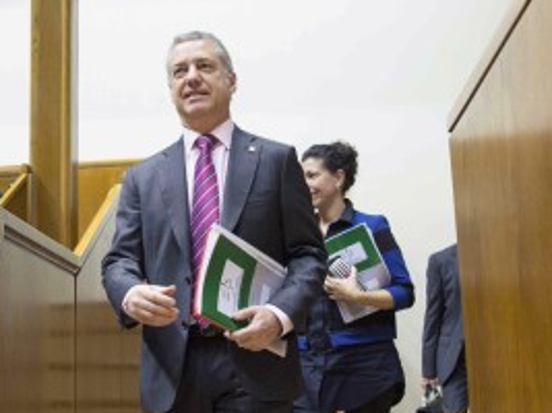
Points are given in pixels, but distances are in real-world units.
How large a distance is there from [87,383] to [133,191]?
3.19 feet

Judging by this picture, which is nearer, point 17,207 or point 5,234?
point 5,234

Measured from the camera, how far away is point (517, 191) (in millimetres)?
1275

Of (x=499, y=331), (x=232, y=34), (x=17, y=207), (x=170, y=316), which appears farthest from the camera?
(x=232, y=34)

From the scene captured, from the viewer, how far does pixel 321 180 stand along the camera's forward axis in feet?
9.97

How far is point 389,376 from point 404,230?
2102mm

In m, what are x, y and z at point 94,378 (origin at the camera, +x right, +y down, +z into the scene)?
(-0.56, 0.53, 2.97)

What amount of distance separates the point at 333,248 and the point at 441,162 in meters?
2.12

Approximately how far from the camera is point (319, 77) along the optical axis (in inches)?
202

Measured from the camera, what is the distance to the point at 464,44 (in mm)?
5103

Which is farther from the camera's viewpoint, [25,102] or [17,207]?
[25,102]

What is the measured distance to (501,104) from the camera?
136cm

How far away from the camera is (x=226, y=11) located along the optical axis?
5.30 metres

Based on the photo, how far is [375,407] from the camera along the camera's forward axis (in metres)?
2.86

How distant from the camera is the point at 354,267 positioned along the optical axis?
2.91 meters

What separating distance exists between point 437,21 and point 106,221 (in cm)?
236

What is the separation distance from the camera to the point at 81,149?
5209 millimetres

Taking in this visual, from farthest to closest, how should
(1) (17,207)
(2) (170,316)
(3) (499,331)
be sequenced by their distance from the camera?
(1) (17,207)
(2) (170,316)
(3) (499,331)

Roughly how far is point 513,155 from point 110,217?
2493 mm

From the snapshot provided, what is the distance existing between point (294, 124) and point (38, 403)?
295 centimetres

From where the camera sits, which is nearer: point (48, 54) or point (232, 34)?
point (48, 54)

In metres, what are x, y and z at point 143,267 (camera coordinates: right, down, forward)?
(-0.29, 0.13, 2.13)

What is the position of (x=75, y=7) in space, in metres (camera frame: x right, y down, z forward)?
(-0.74, -0.73, 3.64)
